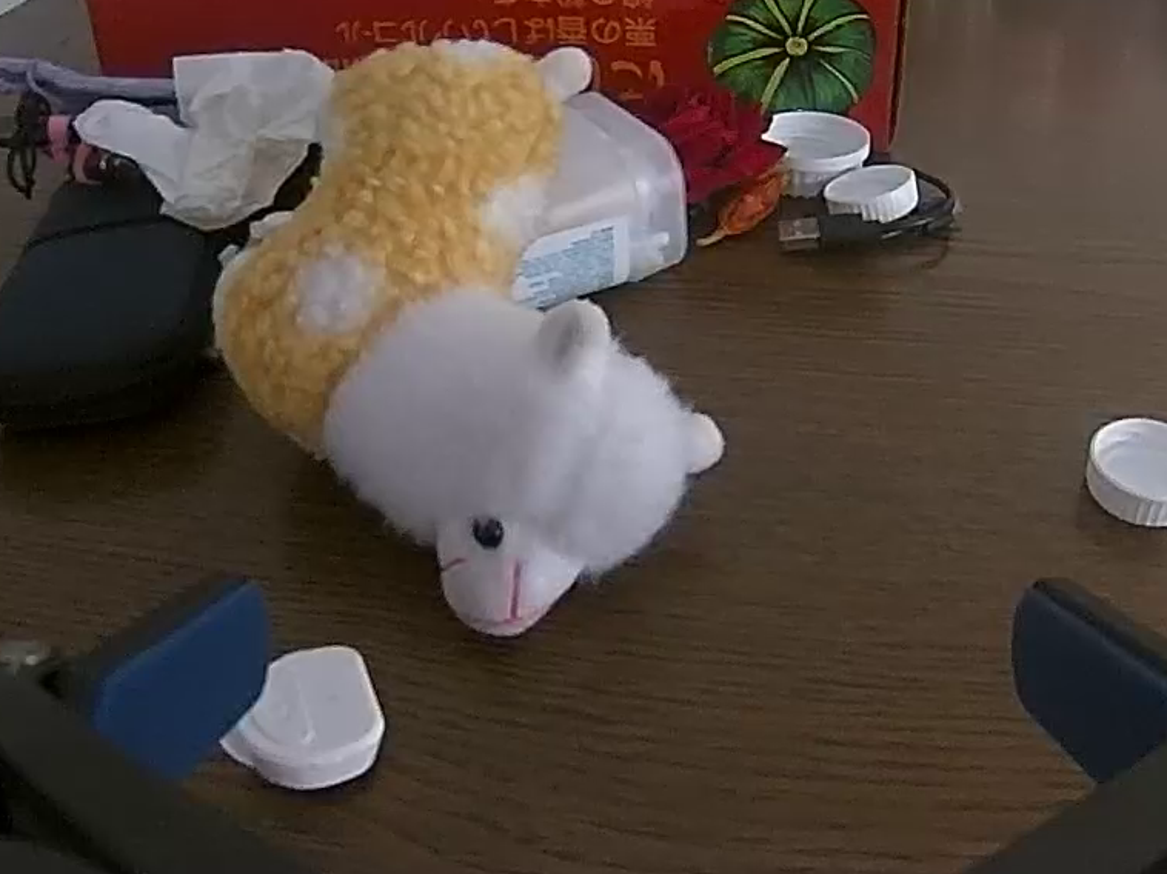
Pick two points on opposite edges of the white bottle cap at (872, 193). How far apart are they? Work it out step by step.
Physical size ≈ 3.1 cm
Endpoints: (822, 193), (918, 193)
Size in pixels = 918 − 822 = 96 px
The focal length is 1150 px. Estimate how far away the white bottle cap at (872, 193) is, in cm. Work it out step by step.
Depth = focal length × physical size ÷ size in pixels = 1150 × 3.1 ÷ 96 = 37.1 cm
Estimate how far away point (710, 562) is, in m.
0.248
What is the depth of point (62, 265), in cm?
31.1
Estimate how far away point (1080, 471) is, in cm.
26.6
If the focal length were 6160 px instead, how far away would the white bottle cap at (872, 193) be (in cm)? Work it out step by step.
Depth = focal length × physical size ÷ size in pixels = 6160 × 3.1 ÷ 96 = 198.9 cm
